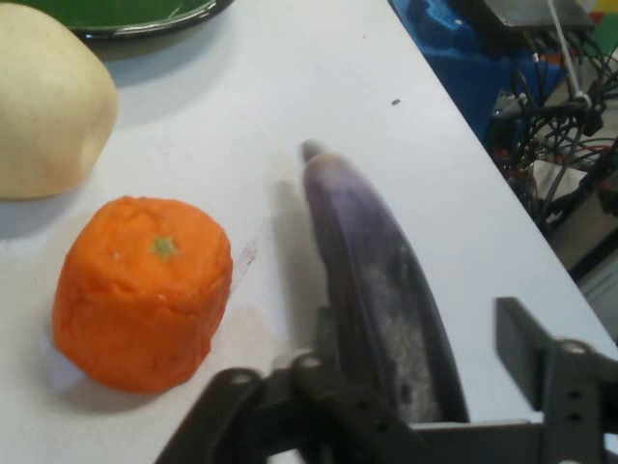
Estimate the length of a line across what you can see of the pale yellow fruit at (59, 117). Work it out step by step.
Actual size ≈ 6.8 cm
Edge pixels: (59, 23), (59, 193)
Size in the image = 193 − 23 = 170 px
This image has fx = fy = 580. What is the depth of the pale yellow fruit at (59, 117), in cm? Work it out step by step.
Distance from the camera = focal length × actual size ÷ size in the image = 580 × 6.8 ÷ 170 = 23.2 cm
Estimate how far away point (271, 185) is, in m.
0.298
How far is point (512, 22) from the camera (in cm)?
86.8
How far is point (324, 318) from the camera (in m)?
0.255
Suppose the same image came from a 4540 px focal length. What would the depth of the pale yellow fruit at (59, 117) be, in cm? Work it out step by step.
Distance from the camera = focal length × actual size ÷ size in the image = 4540 × 6.8 ÷ 170 = 181.6 cm
